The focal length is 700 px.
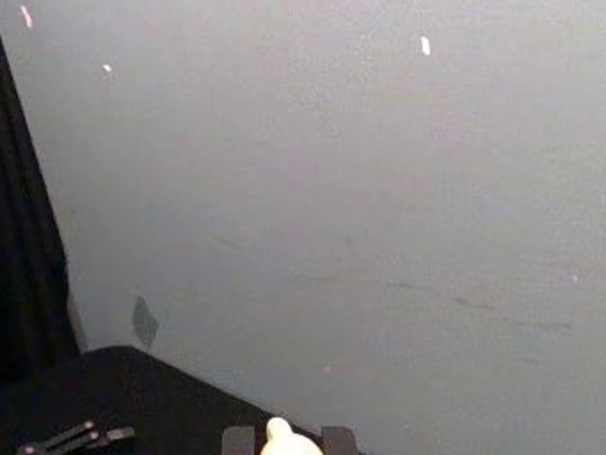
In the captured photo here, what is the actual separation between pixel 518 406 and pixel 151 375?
1.581ft

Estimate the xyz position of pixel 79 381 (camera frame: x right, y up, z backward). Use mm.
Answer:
(-279, -192, -855)

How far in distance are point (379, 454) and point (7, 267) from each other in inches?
24.00

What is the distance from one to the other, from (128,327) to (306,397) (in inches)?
13.55

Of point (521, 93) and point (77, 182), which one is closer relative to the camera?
point (521, 93)

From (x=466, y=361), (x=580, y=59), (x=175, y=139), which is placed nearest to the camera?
(x=580, y=59)

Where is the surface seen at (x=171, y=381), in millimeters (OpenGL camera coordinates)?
(-157, -183, -823)

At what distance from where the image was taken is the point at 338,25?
517mm

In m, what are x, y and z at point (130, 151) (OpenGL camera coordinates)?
(-0.197, 0.086, -0.787)

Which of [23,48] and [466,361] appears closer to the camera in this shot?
[466,361]

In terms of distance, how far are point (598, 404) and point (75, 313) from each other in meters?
0.802

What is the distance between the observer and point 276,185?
62.2cm

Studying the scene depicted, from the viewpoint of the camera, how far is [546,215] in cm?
44.5

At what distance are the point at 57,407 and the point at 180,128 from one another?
36.2 cm

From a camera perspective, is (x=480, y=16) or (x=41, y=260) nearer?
(x=480, y=16)

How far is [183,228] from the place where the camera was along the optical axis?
2.478ft

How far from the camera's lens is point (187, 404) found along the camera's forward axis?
767 millimetres

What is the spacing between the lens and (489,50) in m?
0.437

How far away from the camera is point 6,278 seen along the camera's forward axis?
0.972 meters

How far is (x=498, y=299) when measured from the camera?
0.489 m

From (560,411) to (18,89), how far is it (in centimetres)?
80.7

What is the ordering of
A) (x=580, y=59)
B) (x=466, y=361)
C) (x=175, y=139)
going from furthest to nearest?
(x=175, y=139), (x=466, y=361), (x=580, y=59)

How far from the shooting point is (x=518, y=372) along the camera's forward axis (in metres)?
0.497
